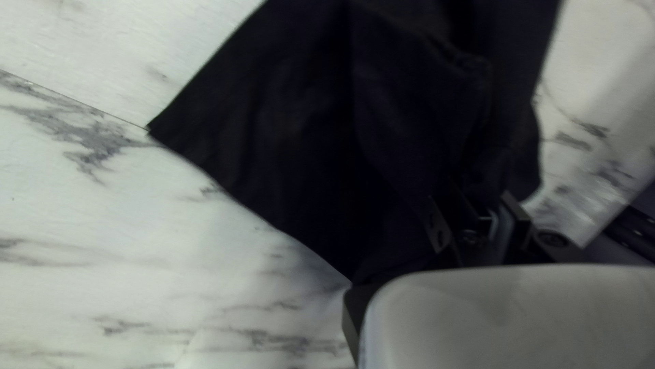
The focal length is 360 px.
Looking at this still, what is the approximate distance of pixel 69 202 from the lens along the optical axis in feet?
0.88

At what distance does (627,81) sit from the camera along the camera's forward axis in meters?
0.38

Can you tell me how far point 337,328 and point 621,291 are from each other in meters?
0.41

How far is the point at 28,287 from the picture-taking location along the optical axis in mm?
292

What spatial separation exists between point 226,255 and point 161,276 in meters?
0.06

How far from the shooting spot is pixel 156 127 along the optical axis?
0.844 ft

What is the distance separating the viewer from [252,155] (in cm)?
28.6

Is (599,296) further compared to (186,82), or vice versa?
(186,82)

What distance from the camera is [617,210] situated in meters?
0.51

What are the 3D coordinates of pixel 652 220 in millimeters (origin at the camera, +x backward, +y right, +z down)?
(-496, 463, 47)

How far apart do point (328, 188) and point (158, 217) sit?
143mm

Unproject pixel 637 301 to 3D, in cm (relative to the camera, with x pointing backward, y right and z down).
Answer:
(-7.1, 6.3, 2.3)

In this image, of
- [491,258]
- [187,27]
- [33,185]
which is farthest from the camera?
[33,185]

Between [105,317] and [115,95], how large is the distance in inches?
8.36

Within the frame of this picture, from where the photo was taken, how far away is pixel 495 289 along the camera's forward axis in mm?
75

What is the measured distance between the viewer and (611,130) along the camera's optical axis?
0.41m

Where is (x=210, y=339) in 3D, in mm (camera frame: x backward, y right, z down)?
(-390, -115, 165)

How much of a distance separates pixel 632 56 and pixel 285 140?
36.5cm

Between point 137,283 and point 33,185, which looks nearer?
point 33,185

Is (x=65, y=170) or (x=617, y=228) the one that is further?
(x=617, y=228)

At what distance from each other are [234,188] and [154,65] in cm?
10.8

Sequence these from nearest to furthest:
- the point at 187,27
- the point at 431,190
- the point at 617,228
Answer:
the point at 431,190, the point at 187,27, the point at 617,228

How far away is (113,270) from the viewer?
308 millimetres
